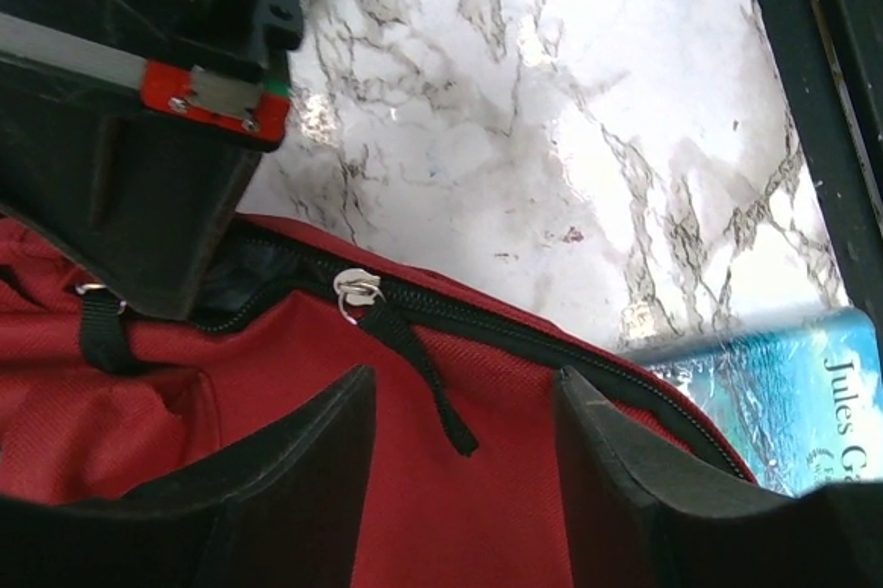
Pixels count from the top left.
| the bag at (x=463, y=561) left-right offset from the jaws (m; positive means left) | 0.002 |
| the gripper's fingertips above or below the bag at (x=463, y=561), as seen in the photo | above |
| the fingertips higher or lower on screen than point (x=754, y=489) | higher |
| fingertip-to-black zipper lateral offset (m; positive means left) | 0.010 |
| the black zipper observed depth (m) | 0.160 |
